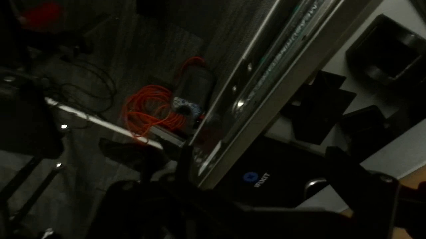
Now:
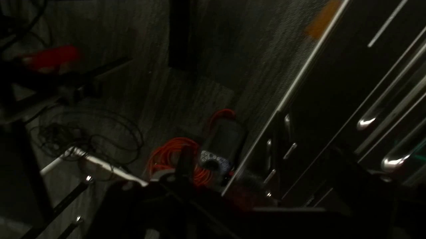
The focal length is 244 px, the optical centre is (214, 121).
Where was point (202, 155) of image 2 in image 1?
[175, 101]
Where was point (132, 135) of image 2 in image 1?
[105, 84]
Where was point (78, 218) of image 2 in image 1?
[58, 165]
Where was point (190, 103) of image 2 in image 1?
[161, 51]
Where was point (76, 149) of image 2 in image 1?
[46, 99]
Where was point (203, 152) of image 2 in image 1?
[175, 98]
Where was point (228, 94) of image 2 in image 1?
[198, 42]
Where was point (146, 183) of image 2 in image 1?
[124, 130]
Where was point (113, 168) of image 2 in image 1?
[88, 116]
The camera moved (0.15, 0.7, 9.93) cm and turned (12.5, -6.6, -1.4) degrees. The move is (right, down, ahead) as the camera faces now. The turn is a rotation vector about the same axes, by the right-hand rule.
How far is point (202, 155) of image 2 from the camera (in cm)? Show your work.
Same point in image 1: (175, 101)
Lens distortion: small
With the camera's turn undone = (175, 101) rotated by (-12.5, 6.6, 1.4) degrees = (203, 154)
Parallax in x = 203 − 202 = 1 px, too small to triangulate
Depth by eye ≈ 117.9 cm
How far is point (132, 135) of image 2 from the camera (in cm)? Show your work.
Same point in image 1: (105, 84)
Lens distortion: small
With the camera's turn undone = (105, 84) rotated by (-12.5, 6.6, 1.4) degrees = (138, 136)
Parallax in x = 138 − 132 = 6 px, too small to triangulate
Depth by eye ≈ 130.6 cm
